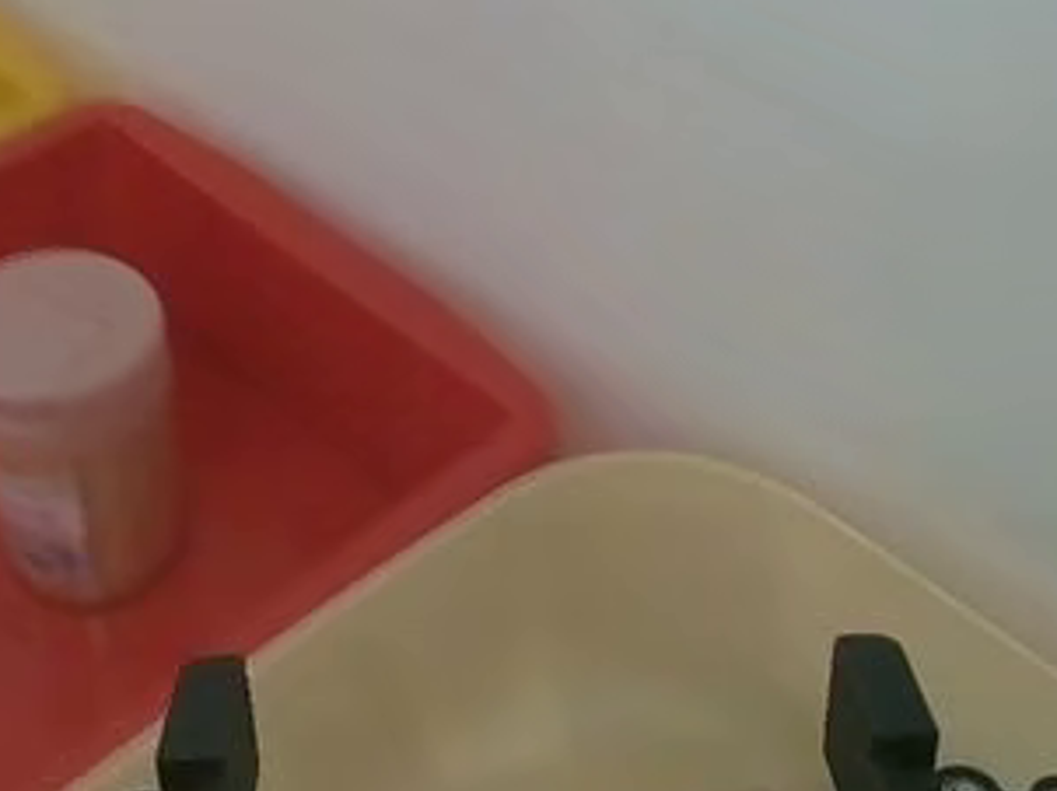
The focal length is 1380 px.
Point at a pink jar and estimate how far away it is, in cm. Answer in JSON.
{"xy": [54, 334], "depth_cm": 30.6}
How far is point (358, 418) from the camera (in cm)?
36.8
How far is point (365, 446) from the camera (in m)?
0.371
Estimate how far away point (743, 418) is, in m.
0.318
